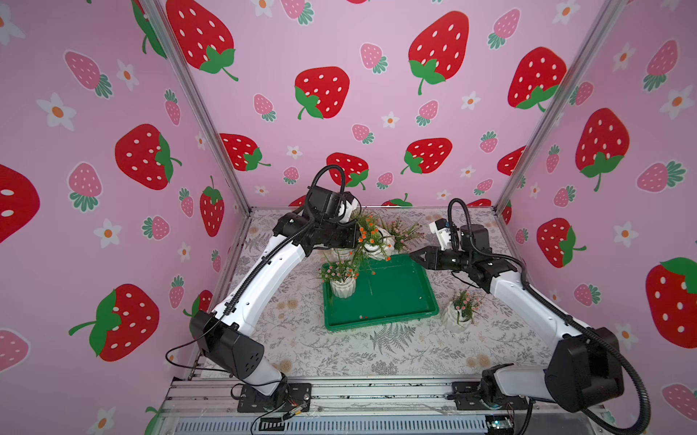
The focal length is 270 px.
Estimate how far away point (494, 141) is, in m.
1.02
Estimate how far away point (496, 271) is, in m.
0.59
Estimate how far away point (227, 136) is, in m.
0.98
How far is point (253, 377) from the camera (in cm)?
53.8
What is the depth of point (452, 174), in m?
1.14
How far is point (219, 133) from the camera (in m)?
0.97
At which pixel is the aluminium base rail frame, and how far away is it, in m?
(431, 398), 0.764 m
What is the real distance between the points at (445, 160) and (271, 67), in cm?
71.0
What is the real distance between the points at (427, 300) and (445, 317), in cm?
9.4
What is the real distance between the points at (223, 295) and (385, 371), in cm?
64.0
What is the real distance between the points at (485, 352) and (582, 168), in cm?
64.1
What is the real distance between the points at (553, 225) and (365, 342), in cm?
76.4
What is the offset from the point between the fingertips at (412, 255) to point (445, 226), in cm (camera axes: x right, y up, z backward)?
8.1, 8.6, 6.5
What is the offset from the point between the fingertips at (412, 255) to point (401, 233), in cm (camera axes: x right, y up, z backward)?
-1.1, 6.5, -14.1
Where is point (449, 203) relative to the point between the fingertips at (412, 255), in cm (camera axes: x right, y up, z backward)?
7.2, 14.6, 12.0
